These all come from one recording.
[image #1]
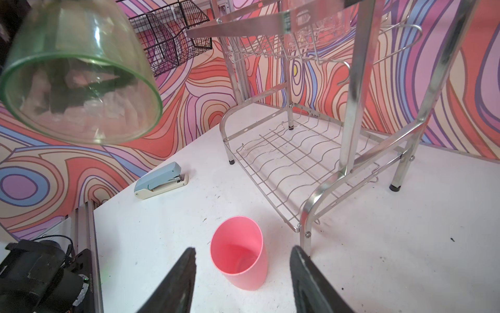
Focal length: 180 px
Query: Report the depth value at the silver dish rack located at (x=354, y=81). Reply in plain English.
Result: About 0.158 metres from the camera.
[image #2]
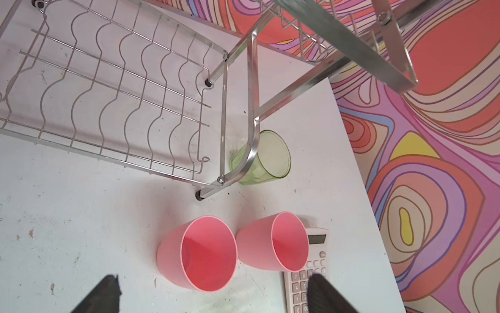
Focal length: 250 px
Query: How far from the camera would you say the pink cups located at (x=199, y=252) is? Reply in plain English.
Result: About 0.376 metres.
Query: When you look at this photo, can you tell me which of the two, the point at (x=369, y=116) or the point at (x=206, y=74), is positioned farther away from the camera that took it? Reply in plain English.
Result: Farther: the point at (x=369, y=116)
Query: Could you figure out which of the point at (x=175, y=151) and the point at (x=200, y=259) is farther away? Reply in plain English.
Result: The point at (x=175, y=151).
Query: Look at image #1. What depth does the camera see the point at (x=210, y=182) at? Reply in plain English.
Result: It's about 0.503 metres away.
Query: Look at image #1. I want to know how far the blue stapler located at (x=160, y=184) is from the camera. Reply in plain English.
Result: Depth: 0.509 metres.
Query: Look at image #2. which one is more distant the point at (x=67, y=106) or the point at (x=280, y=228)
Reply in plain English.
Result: The more distant is the point at (x=280, y=228).
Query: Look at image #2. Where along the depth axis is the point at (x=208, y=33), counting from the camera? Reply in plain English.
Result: 0.586 metres from the camera.
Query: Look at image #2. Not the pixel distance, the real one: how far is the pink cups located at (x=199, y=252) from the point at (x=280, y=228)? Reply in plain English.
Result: It's about 0.140 metres.
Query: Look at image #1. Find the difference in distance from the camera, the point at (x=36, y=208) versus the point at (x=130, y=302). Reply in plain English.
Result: Estimated 0.186 metres.
